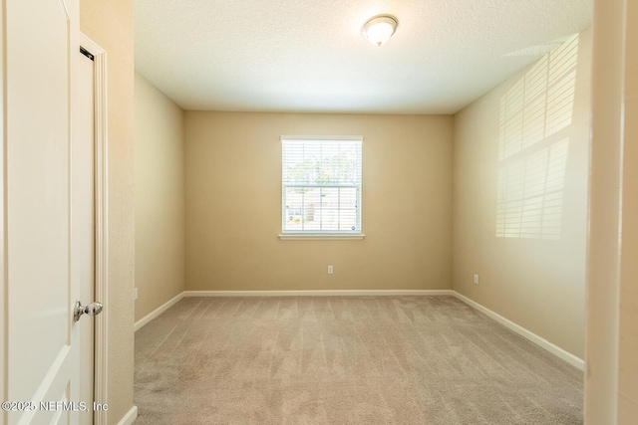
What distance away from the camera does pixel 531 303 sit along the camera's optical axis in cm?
279

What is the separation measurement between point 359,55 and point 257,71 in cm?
105

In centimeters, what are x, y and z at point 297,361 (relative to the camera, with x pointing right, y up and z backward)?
(-17, -121, -236)

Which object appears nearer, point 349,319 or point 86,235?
point 86,235

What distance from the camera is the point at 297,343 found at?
2.69 meters

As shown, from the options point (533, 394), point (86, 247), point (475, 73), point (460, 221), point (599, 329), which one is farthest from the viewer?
point (460, 221)

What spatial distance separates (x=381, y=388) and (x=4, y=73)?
231 cm

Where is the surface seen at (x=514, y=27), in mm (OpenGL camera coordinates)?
(1535, 1453, -2279)

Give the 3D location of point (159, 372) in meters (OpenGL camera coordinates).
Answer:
(-1.21, -1.21, -2.20)

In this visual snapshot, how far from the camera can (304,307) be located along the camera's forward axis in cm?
374

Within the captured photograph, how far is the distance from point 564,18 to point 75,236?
3.26 m

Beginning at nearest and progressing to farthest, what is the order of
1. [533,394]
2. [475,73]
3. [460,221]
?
1. [533,394]
2. [475,73]
3. [460,221]

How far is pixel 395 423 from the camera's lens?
1688 millimetres

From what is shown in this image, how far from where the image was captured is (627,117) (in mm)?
231

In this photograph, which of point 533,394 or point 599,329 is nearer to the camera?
point 599,329

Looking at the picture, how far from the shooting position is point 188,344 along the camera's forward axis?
267 cm

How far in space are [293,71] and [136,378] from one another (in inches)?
118

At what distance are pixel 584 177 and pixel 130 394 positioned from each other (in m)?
3.44

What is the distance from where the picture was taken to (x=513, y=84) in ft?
10.0

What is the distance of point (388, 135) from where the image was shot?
4.28m

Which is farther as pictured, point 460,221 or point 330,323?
point 460,221

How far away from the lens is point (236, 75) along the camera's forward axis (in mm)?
3078

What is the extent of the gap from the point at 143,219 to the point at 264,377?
7.00 ft
